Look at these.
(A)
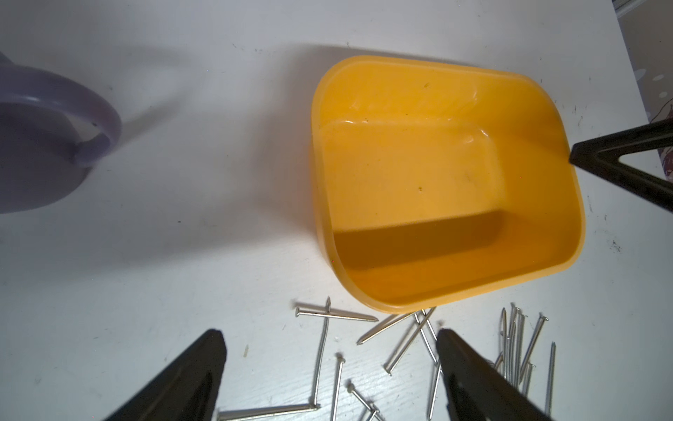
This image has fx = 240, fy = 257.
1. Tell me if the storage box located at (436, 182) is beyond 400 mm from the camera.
no
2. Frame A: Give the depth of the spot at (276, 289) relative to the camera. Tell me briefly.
Around 186 mm.
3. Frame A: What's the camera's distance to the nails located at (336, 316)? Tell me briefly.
Around 193 mm.
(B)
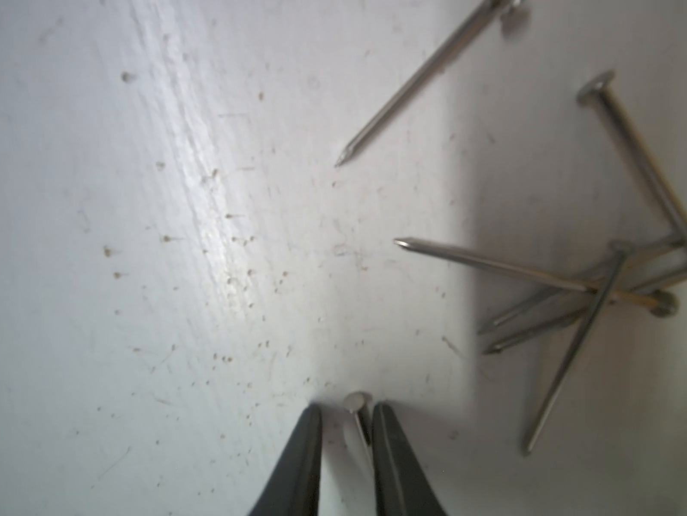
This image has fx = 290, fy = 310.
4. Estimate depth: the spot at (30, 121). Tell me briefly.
I'd estimate 66 mm.
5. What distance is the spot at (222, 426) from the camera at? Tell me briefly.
Estimated at 91 mm.
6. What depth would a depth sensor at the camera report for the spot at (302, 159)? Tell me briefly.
68 mm, roughly.
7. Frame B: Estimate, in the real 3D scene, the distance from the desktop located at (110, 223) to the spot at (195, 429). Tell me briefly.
The distance is about 63 mm.
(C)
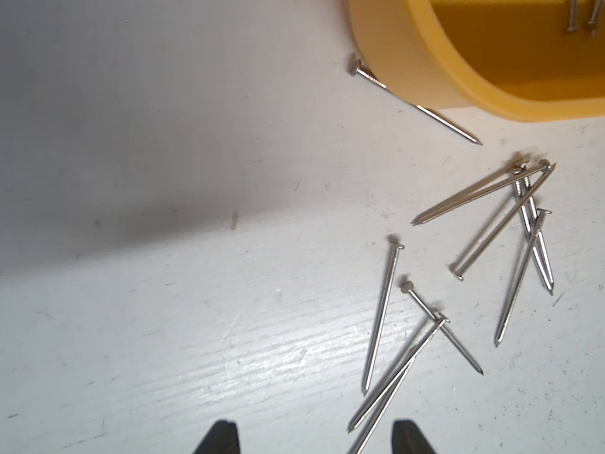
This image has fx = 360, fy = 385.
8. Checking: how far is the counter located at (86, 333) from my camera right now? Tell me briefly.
Maybe 150 mm.
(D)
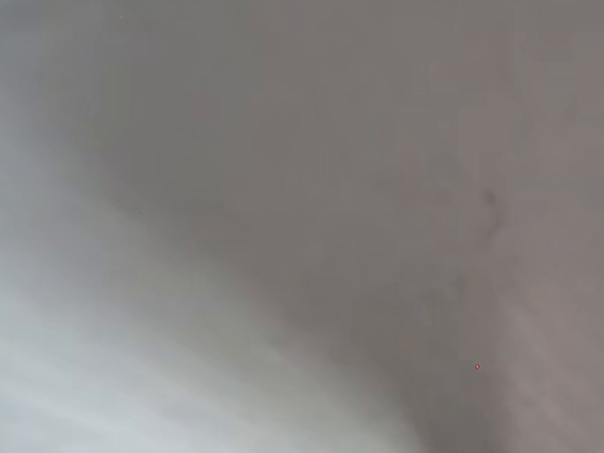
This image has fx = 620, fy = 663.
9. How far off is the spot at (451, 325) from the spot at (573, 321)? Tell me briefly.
About 11 mm apart.
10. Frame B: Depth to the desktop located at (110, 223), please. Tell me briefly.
Looks like 73 mm.
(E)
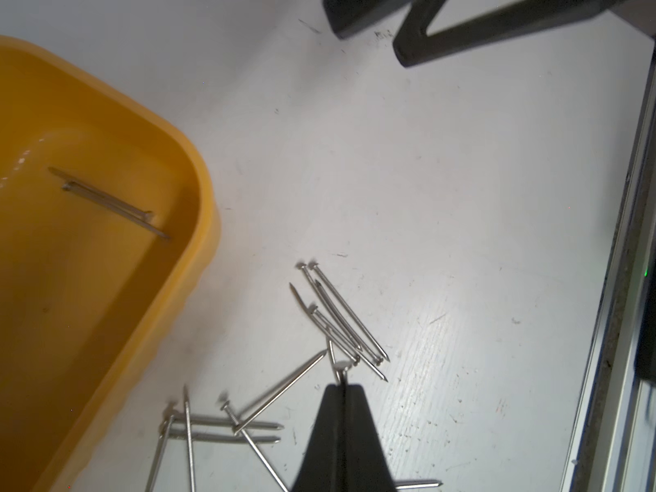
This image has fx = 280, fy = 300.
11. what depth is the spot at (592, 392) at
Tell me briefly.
I'd say 220 mm.
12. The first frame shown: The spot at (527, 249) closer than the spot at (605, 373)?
yes
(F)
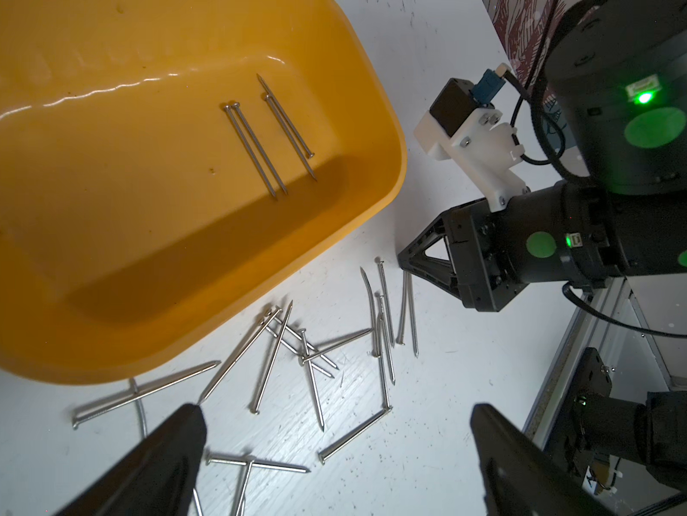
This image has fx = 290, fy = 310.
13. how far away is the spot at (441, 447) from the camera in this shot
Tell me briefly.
Depth: 278 mm.
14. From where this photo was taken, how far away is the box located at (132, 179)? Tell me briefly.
It's about 179 mm away.
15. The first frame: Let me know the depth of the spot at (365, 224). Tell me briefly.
214 mm, roughly.
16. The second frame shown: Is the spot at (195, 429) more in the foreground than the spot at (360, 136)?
no
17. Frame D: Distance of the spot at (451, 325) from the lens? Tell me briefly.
51 mm or so.
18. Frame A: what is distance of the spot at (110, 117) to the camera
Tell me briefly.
Its depth is about 107 mm.
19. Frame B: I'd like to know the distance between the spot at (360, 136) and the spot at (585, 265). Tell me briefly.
Best guess: 66 mm.
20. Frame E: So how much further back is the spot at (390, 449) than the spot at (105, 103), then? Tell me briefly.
It's 43 mm deeper.
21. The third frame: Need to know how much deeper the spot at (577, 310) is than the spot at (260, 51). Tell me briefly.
Looks like 61 mm.
